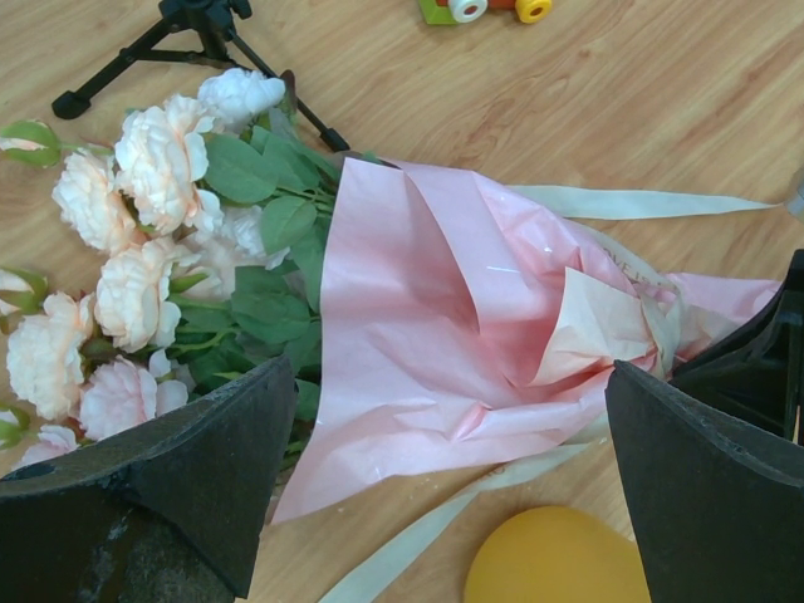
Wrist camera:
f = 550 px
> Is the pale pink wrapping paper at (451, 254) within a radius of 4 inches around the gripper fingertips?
Nope.
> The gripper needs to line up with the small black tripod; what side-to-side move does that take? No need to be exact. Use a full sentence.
The side-to-side move that centers the gripper on the small black tripod is 6 inches left.
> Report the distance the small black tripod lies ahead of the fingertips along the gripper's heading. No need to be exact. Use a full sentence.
Along the gripper's pointing direction, the small black tripod lies ahead of the fingertips by 11 inches.
